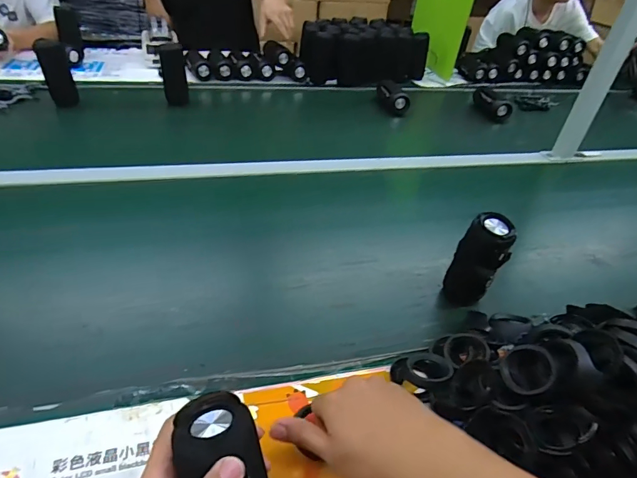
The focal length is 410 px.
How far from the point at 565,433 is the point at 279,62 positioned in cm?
130.4

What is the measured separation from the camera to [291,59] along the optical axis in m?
1.387

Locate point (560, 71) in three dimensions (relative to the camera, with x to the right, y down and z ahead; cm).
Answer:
(100.3, -69.2, 170.8)

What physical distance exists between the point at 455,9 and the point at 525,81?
0.435 metres

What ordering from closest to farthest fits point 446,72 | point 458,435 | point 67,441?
point 458,435
point 67,441
point 446,72

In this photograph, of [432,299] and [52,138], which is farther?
[52,138]

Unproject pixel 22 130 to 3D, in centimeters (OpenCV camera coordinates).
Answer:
(-79.4, -29.1, 110.7)

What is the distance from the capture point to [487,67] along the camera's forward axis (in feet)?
5.360

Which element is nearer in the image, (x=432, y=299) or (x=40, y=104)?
(x=432, y=299)

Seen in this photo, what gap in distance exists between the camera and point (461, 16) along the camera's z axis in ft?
4.871

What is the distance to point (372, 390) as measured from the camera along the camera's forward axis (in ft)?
1.228

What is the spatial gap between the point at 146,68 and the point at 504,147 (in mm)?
1210

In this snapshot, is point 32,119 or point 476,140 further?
point 476,140

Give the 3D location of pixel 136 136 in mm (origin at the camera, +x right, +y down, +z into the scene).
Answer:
(-578, -326, 1309)

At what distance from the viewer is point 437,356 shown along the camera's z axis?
537 millimetres

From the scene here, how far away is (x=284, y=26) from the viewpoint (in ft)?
4.347

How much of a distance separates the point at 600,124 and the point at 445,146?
0.859 meters

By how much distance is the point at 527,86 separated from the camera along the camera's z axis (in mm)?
1698

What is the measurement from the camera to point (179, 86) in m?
1.200

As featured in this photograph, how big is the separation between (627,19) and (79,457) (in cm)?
131.9

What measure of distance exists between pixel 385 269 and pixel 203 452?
1.595ft

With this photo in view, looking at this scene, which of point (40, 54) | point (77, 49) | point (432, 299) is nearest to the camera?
point (432, 299)

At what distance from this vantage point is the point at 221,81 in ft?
4.445
